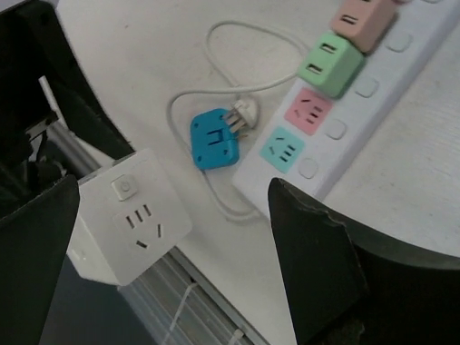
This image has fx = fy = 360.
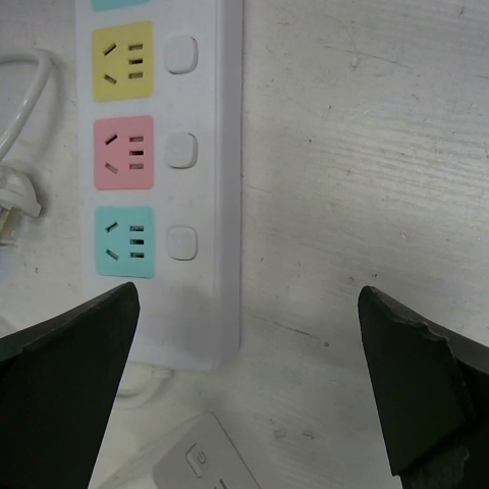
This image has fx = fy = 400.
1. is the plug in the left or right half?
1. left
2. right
1.
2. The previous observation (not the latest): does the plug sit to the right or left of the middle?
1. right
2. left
1.
